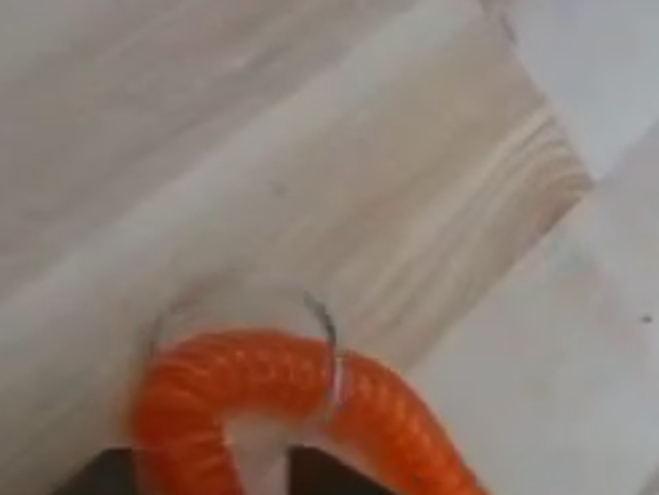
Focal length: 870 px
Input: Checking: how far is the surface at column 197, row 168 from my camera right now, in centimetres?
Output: 11.4
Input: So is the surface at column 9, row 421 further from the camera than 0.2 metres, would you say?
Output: No.
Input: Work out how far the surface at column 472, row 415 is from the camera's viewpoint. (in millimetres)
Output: 131
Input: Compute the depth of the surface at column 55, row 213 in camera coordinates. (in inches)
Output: 4.0
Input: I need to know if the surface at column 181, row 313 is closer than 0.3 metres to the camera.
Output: Yes.
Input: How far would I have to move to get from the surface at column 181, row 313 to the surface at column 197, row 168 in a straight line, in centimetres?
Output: 2.0
